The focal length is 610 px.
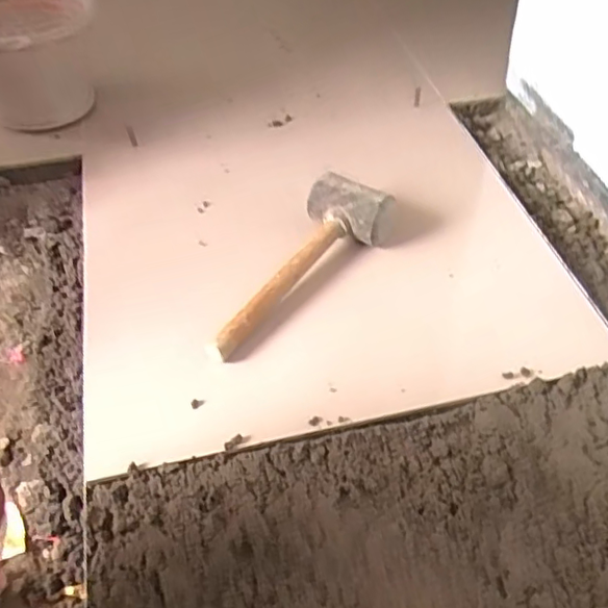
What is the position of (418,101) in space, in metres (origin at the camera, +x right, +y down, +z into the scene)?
(0.200, -0.339, 1.095)

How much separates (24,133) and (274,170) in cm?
39.1

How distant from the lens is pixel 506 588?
1.634 ft

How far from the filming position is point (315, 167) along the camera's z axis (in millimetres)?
945

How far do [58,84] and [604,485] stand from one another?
0.882m

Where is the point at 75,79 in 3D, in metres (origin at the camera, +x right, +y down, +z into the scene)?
(-0.319, -0.309, 0.943)

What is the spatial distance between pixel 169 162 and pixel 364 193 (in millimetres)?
349

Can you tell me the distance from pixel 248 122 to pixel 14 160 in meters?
0.375

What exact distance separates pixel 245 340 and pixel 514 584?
0.379m

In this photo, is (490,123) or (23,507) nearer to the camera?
(23,507)

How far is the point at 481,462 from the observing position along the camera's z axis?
1.914 ft

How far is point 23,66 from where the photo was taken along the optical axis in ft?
2.991

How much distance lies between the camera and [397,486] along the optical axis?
57.6 centimetres

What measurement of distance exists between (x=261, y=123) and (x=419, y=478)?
662 mm

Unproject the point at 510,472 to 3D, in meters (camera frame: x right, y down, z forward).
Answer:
(0.204, 0.166, 0.573)

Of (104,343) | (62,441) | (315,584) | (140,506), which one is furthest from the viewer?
(104,343)

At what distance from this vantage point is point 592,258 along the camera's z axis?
2.750 feet

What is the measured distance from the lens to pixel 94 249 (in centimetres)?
90.3

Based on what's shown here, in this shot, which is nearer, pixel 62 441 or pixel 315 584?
pixel 315 584

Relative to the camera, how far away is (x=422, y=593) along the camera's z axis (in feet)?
1.631

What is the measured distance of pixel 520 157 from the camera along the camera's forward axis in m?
1.034

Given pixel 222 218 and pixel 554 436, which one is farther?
pixel 222 218

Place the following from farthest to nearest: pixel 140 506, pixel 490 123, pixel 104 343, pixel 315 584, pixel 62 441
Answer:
1. pixel 490 123
2. pixel 104 343
3. pixel 62 441
4. pixel 140 506
5. pixel 315 584
